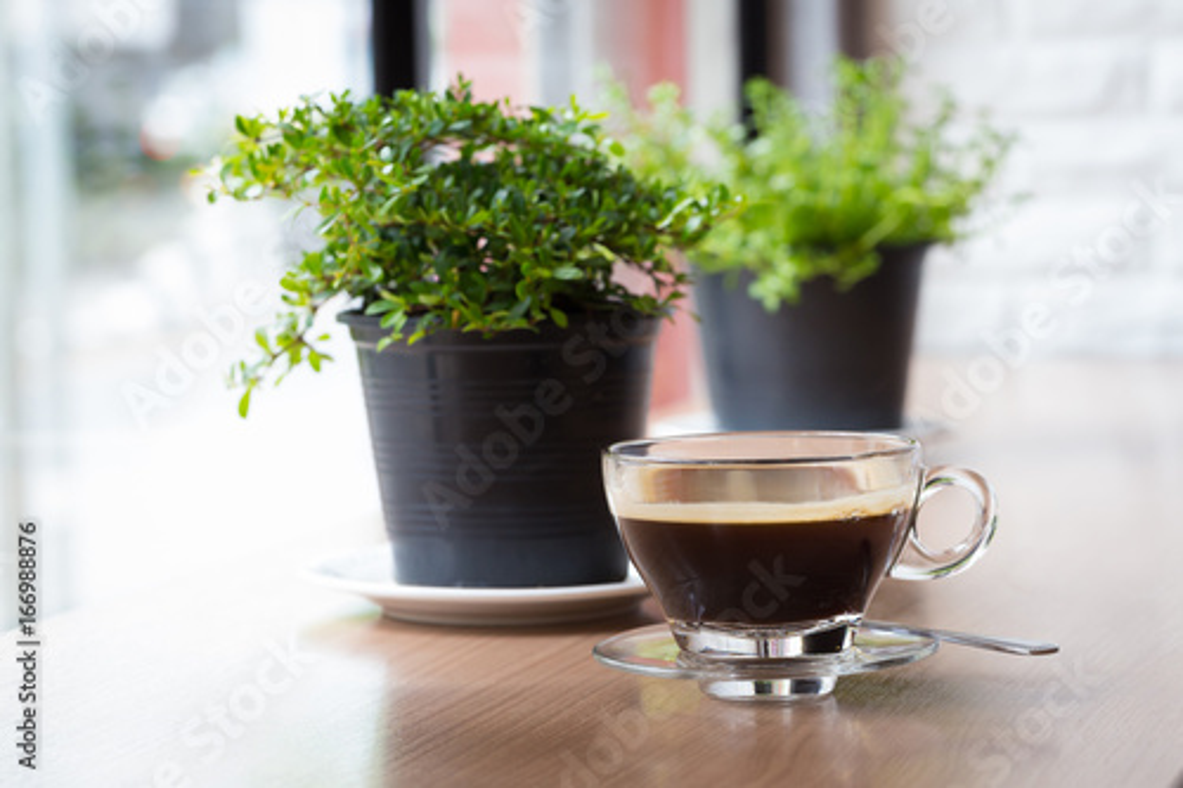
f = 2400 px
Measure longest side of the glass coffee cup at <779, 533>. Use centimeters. 11.2 cm
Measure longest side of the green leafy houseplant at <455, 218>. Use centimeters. 17.3 cm
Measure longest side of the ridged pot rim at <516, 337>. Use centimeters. 10.7 cm
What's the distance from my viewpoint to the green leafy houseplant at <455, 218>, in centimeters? 81.1 cm
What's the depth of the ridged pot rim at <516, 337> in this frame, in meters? 0.816 m
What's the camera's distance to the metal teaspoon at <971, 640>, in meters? 0.756 m
